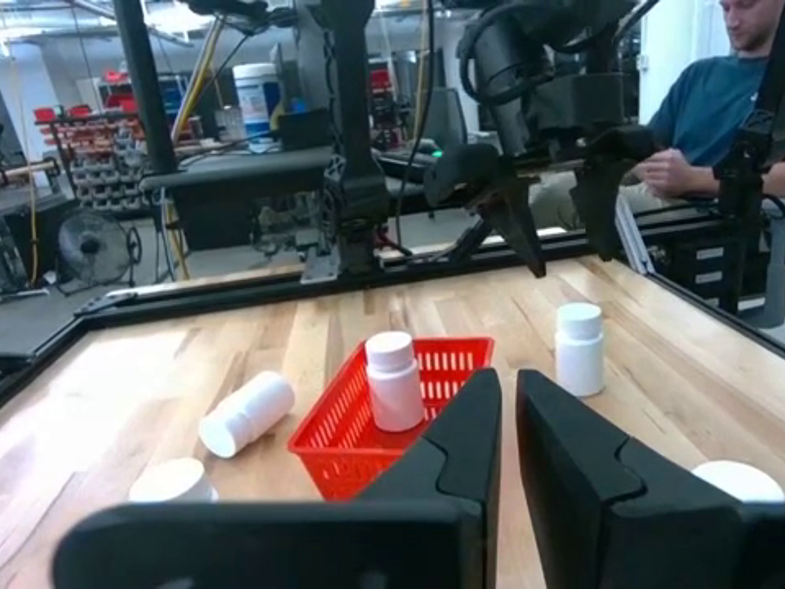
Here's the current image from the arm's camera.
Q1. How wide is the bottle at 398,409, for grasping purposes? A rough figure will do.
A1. 0.04 m

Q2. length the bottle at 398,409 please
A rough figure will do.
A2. 0.08 m

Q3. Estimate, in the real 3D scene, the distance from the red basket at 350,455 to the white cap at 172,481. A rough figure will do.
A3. 0.10 m

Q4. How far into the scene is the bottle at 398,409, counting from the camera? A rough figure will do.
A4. 0.40 m

